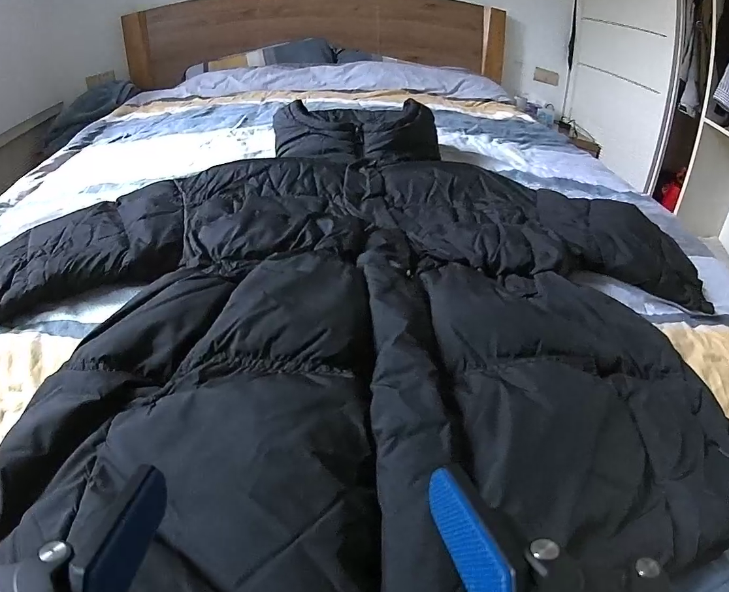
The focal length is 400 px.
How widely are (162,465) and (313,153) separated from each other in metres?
0.567

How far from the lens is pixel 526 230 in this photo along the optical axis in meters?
0.443

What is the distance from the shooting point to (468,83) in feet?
5.067

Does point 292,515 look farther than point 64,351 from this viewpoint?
No

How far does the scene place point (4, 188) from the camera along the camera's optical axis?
3.837 ft

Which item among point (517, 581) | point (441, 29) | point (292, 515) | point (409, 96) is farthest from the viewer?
point (441, 29)

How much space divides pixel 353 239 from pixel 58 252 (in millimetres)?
344

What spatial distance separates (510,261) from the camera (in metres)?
0.400

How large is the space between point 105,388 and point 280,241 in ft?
0.708

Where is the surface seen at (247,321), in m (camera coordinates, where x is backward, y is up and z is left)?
(-0.267, -0.017, 0.080)

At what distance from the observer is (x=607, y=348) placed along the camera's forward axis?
0.316m

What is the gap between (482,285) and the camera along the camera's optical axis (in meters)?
0.338

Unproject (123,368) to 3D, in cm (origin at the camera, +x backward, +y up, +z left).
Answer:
(-24.3, -4.7, 16.9)

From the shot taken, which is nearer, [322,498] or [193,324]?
[322,498]

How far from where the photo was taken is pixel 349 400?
0.228m

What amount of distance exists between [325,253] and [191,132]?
0.800m

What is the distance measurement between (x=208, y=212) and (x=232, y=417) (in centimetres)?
31.7

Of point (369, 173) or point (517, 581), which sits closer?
point (517, 581)

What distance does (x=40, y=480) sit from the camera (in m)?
0.163

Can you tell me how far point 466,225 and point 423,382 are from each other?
0.261m

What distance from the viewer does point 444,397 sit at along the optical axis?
23.4cm

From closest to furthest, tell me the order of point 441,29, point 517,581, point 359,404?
point 517,581 < point 359,404 < point 441,29

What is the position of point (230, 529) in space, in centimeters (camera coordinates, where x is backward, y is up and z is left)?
(-15.3, -10.6, 5.9)
